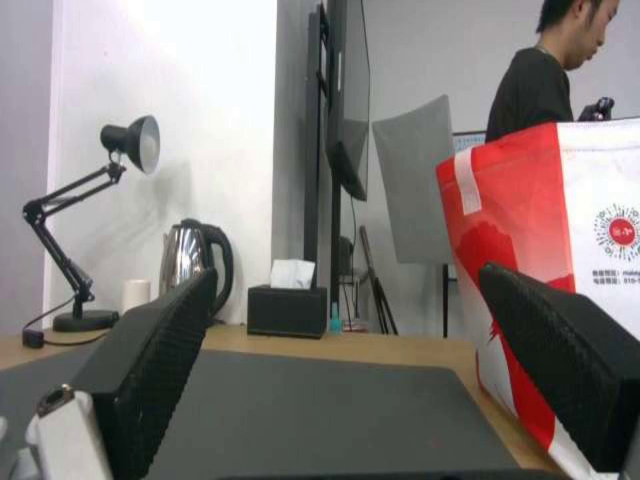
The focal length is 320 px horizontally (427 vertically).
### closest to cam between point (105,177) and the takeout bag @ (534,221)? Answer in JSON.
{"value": "takeout bag @ (534,221)"}

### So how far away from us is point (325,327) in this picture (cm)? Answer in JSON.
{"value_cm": 90.6}

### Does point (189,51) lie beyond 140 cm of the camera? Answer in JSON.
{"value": false}

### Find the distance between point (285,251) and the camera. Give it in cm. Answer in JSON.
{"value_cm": 109.8}

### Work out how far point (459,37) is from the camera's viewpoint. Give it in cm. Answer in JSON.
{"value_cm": 313.6}

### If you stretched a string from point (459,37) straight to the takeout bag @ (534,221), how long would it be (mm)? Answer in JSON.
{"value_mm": 3332}

